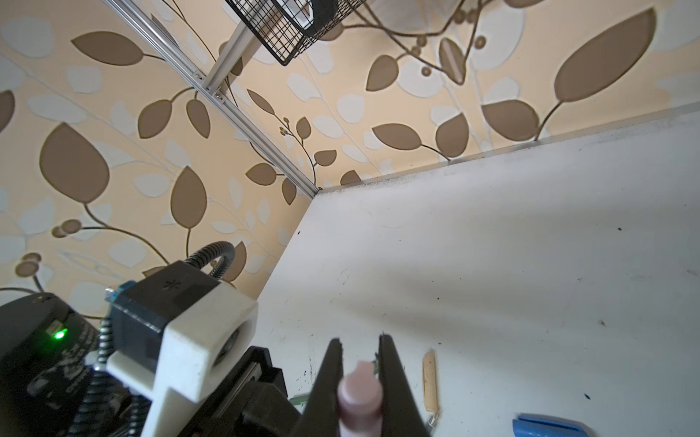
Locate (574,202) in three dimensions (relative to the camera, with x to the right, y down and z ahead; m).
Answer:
(0.298, -0.021, 0.315)

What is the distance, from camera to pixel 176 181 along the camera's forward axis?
0.65 meters

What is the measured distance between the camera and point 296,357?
1.573 feet

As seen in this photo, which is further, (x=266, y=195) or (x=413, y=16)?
(x=266, y=195)

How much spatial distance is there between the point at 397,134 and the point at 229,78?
1.532ft

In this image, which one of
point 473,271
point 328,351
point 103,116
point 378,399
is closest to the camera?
point 378,399

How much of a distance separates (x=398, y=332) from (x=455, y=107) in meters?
0.38

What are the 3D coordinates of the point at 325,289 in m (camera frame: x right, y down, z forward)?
(-0.051, 0.143, 0.537)

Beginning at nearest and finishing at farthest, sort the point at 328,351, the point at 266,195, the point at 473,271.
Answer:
the point at 328,351, the point at 473,271, the point at 266,195

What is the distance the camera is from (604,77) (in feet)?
1.06

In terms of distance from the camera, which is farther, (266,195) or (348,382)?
(266,195)

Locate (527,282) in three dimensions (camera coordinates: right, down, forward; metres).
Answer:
(0.220, 0.074, 0.300)

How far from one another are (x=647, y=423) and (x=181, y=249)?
0.82 m

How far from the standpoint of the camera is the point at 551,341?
10.05 inches

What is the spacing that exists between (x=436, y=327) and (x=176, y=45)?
847 mm

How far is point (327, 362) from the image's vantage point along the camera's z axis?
81 mm

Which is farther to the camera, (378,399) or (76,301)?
(76,301)

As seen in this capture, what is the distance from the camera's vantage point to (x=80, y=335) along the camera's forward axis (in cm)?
14.3

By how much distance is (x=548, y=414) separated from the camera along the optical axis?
229 millimetres

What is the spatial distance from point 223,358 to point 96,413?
0.301 feet

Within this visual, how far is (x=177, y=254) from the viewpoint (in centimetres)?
64.7

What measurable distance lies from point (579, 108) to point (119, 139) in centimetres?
91.0

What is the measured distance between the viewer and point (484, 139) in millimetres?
470
